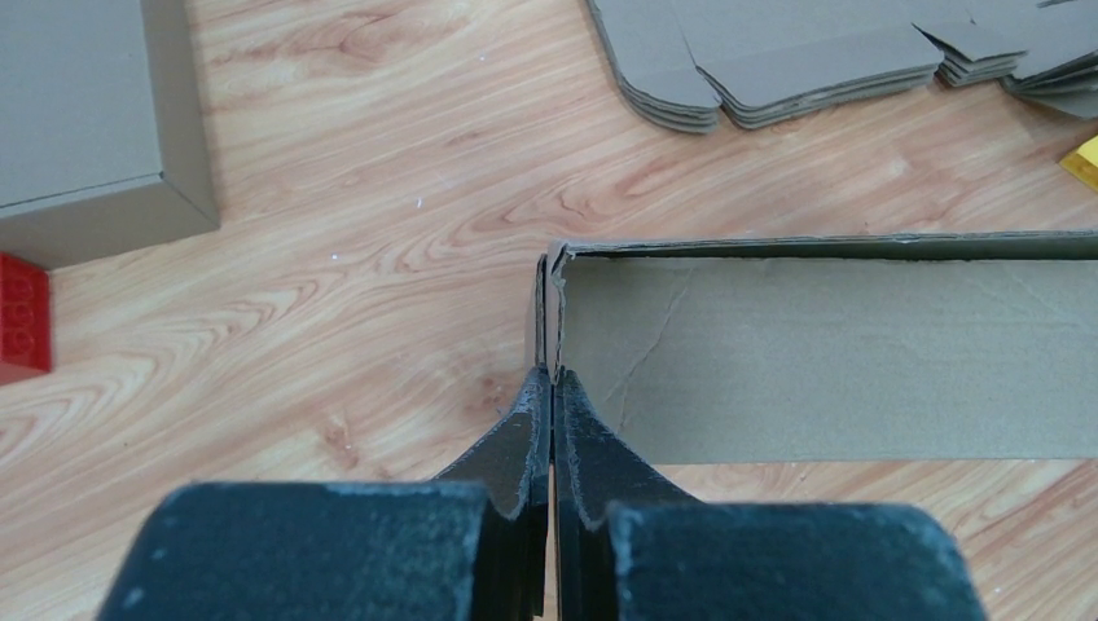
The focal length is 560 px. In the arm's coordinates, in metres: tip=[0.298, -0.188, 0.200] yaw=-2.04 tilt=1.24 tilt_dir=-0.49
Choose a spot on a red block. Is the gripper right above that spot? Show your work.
Red block: pixel (18, 317)
Going straight down, the gripper lands at: (538, 457)
Offset right in the picture: about -0.291 m
Offset up in the picture: about 0.068 m
Picture right, in the arm's axes = (cos(yaw), sin(yaw)) = (cos(-2.04), sin(-2.04)) = (-0.452, -0.892)
Picture up, in the arm's axes = (-sin(yaw), cos(yaw)) = (0.892, -0.452)
Move = offset right * picture right + offset up * picture up = -0.291 * (-0.452, -0.892) + 0.068 * (0.892, -0.452) = (0.192, 0.229) m
New position = tip + move = (0.298, -0.188) + (0.192, 0.229) = (0.490, 0.041) m
Length of the move = sqrt(0.192^2 + 0.229^2) = 0.299 m
Lined up (within 0.02 m)? 0.299 >= 0.02, so no
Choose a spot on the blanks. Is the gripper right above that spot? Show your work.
Blanks: pixel (778, 65)
Going straight down, the gripper lands at: (538, 457)
Offset right in the picture: about 0.168 m
Offset up in the picture: about 0.277 m
Picture right, in the arm's axes = (cos(yaw), sin(yaw)) = (cos(-2.04), sin(-2.04)) = (-0.452, -0.892)
Picture up, in the arm's axes = (-sin(yaw), cos(yaw)) = (0.892, -0.452)
Move = offset right * picture right + offset up * picture up = 0.168 * (-0.452, -0.892) + 0.277 * (0.892, -0.452) = (0.171, -0.275) m
New position = tip + move = (0.298, -0.188) + (0.171, -0.275) = (0.469, -0.463) m
Length of the move = sqrt(0.171^2 + (-0.275)^2) = 0.324 m
Lined up (within 0.02 m)? 0.324 >= 0.02, so no
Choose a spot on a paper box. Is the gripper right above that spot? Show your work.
Paper box: pixel (829, 349)
Going straight down, the gripper lands at: (538, 457)
Offset right in the picture: about 0.100 m
Offset up in the picture: about 0.023 m
Picture right, in the arm's axes = (cos(yaw), sin(yaw)) = (cos(-2.04), sin(-2.04)) = (-0.452, -0.892)
Picture up, in the arm's axes = (-sin(yaw), cos(yaw)) = (0.892, -0.452)
Move = offset right * picture right + offset up * picture up = 0.100 * (-0.452, -0.892) + 0.023 * (0.892, -0.452) = (-0.025, -0.100) m
New position = tip + move = (0.298, -0.188) + (-0.025, -0.100) = (0.273, -0.288) m
Length of the move = sqrt((-0.025)^2 + (-0.100)^2) = 0.103 m
Lined up (within 0.02 m)? 0.103 >= 0.02, so no
